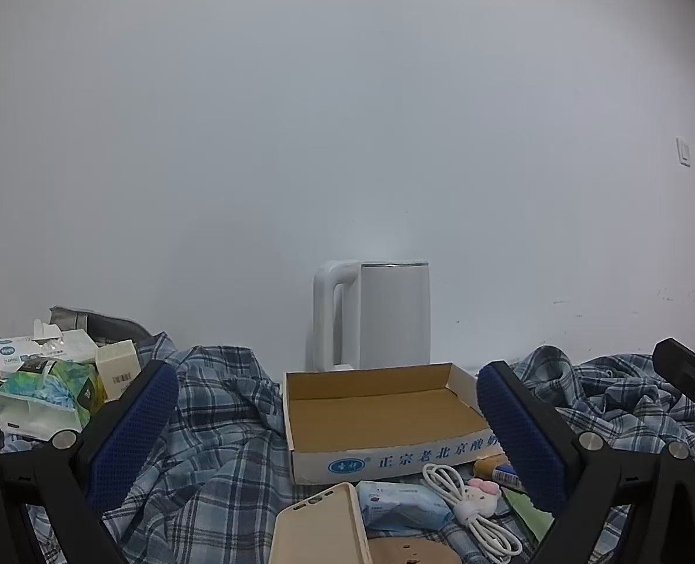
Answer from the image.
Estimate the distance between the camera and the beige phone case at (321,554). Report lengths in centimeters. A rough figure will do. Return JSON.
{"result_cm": 19}
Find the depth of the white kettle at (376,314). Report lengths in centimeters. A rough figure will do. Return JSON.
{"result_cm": 50}
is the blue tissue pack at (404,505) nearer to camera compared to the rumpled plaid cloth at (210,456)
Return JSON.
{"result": true}
